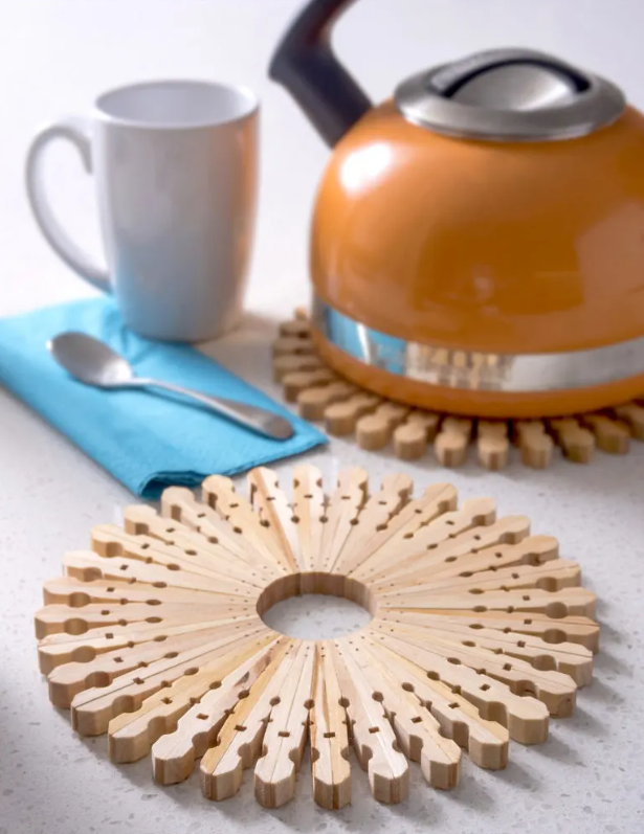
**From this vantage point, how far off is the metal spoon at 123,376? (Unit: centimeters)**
90.5 centimeters

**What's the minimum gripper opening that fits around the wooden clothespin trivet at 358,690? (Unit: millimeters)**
174 millimeters

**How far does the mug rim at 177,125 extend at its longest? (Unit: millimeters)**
75 millimeters

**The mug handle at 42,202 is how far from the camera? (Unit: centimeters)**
95.8 centimeters

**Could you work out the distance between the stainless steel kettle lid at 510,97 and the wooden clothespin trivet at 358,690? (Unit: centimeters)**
28.3 centimeters

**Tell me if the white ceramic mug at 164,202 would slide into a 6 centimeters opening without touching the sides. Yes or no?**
No

